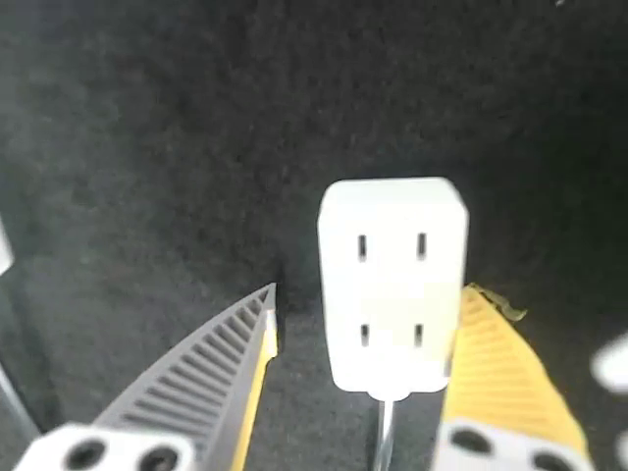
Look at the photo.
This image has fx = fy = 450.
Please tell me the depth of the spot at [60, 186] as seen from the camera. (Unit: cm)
approx. 12.2 cm
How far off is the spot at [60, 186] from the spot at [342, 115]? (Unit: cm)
approx. 7.9 cm
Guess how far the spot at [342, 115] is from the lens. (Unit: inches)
approx. 4.3 in
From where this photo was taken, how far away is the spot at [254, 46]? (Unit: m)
approx. 0.105 m
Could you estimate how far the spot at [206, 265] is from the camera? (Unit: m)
approx. 0.126 m
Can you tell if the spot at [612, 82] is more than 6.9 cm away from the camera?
yes
